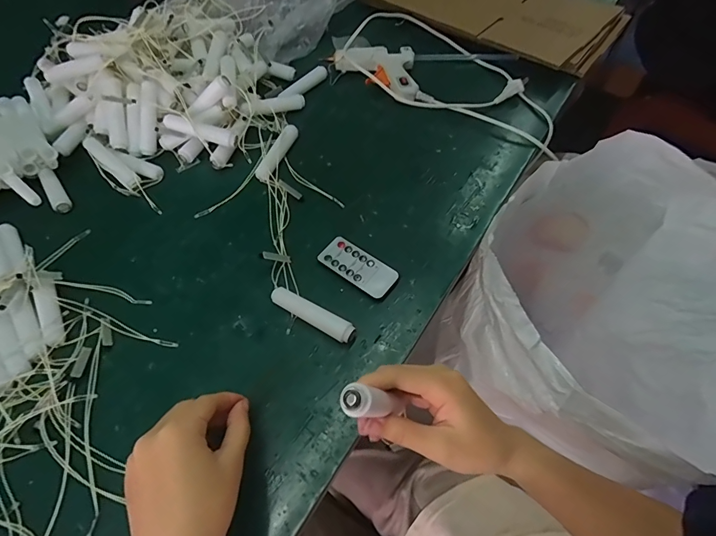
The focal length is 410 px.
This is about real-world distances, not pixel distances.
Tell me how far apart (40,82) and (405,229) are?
540 mm

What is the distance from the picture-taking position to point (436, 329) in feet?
2.058

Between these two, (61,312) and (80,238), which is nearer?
(61,312)

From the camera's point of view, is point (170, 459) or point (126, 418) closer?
point (170, 459)

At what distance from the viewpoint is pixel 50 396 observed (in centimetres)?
36.0

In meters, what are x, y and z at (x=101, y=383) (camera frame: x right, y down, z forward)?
(-0.235, 0.106, 0.372)

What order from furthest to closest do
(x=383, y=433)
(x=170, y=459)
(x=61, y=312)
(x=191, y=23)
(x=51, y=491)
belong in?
1. (x=191, y=23)
2. (x=61, y=312)
3. (x=51, y=491)
4. (x=383, y=433)
5. (x=170, y=459)

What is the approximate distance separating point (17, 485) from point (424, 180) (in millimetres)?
487

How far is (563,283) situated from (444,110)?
0.378 metres

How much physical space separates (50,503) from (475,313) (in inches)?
16.92

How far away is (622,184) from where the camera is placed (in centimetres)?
55.9

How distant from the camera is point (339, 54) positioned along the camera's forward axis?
617 millimetres

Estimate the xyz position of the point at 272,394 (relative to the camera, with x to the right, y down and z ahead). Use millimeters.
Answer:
(-75, 112, 360)

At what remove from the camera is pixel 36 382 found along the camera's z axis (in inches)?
14.51

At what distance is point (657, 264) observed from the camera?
0.518 m

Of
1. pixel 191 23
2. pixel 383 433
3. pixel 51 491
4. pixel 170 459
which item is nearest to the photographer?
pixel 170 459

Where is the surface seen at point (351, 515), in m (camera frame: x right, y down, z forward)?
(-0.010, 0.362, 0.594)

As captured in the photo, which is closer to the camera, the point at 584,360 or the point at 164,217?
the point at 164,217

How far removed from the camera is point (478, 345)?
46.4 centimetres

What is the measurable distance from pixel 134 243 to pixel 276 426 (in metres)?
0.272

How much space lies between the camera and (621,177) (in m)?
0.551

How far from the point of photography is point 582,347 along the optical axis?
602 mm

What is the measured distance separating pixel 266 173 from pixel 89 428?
0.317m
